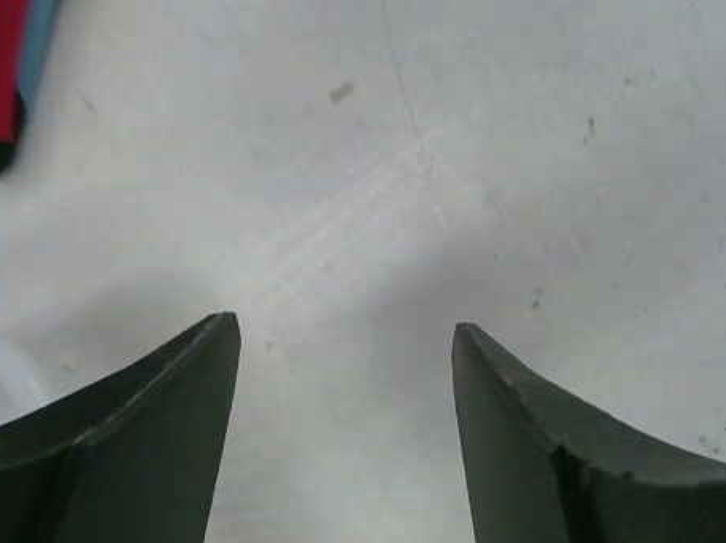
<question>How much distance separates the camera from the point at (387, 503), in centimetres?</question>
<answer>29.9</answer>
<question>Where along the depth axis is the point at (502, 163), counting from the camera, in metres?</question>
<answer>0.284</answer>
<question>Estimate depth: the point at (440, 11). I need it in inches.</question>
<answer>11.1</answer>
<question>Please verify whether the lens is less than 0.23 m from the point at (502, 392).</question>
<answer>Yes.</answer>
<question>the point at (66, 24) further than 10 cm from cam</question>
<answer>Yes.</answer>
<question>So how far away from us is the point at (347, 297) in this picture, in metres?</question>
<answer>0.295</answer>
